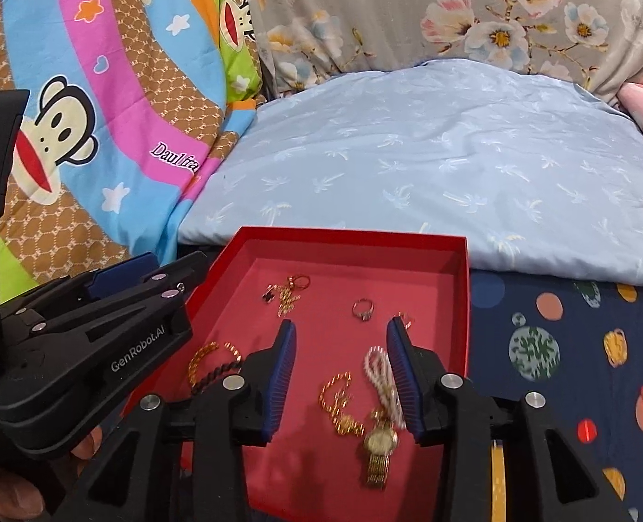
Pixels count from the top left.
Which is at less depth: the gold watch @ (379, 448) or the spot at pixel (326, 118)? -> The gold watch @ (379, 448) is the nearer one.
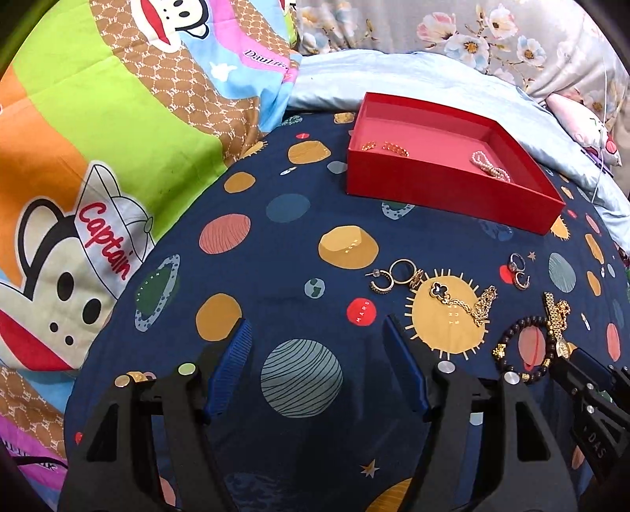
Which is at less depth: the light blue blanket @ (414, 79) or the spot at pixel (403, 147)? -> The spot at pixel (403, 147) is the nearer one.
